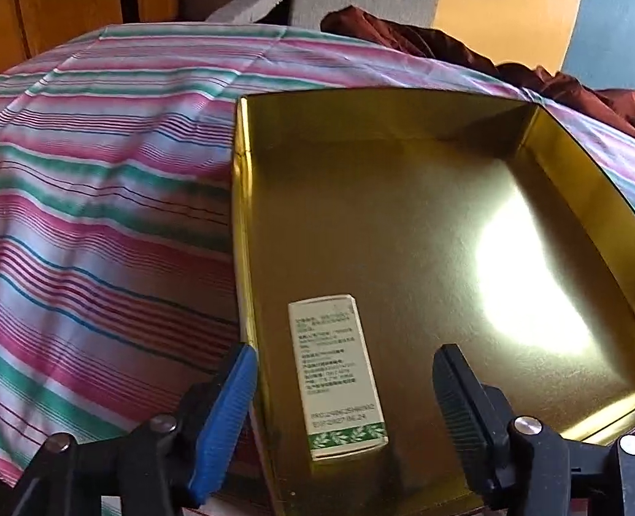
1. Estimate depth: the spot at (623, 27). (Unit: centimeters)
63.6
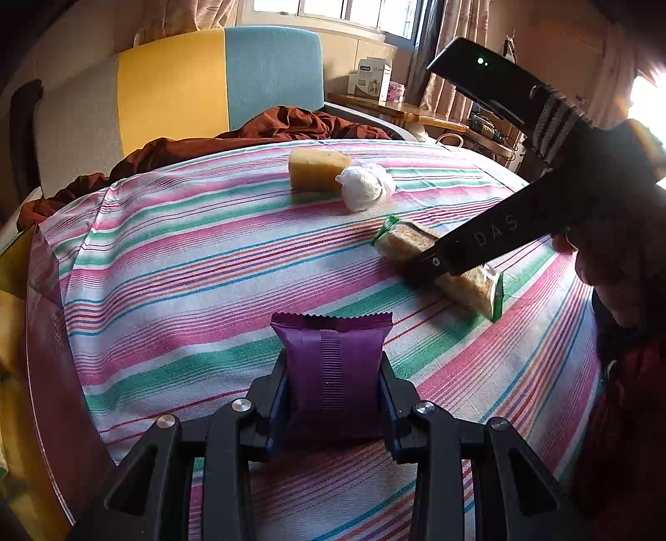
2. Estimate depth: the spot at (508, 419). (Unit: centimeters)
10.7
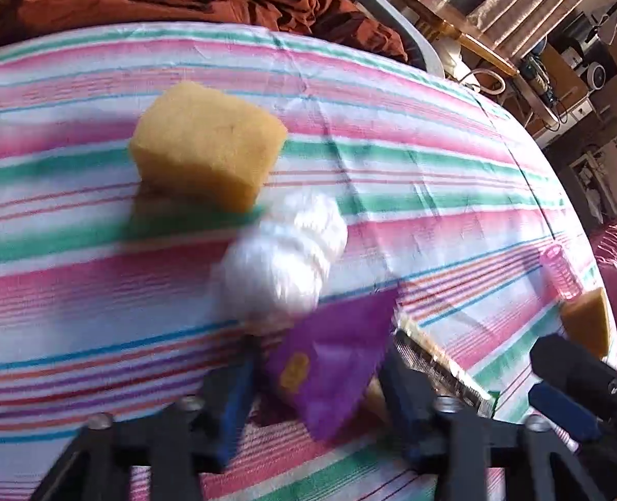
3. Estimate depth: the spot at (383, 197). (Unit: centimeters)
21.2
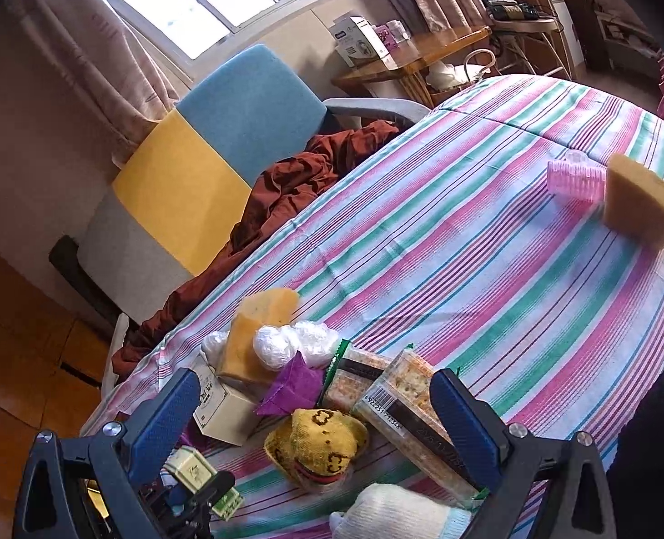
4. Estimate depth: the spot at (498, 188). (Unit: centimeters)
25.6
